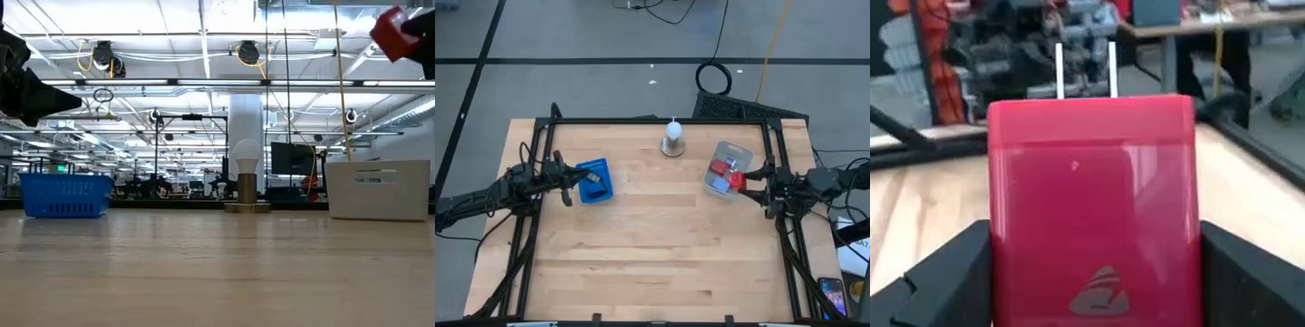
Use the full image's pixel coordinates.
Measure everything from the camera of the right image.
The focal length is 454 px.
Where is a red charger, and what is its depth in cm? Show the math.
Pixel: (1095, 228)
Endpoints: (990, 232), (1199, 225)
Span in the image = sqrt((1199 - 990)**2 + (232 - 225)**2) = 209 px
Real span ~ 4.3 cm
Depth = focal length * real span / span in the image = 454 * 4.3 / 209 = 9.3 cm
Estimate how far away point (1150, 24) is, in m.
2.472
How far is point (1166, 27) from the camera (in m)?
2.448
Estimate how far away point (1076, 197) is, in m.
0.093
